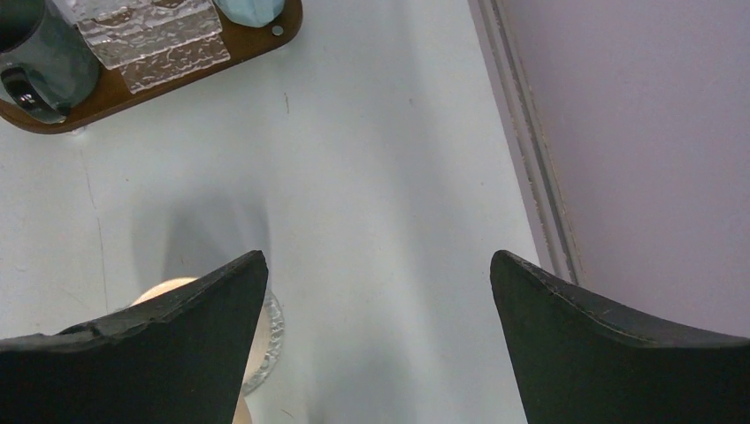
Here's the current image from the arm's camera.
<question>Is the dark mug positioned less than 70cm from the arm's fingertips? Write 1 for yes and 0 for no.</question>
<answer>1</answer>
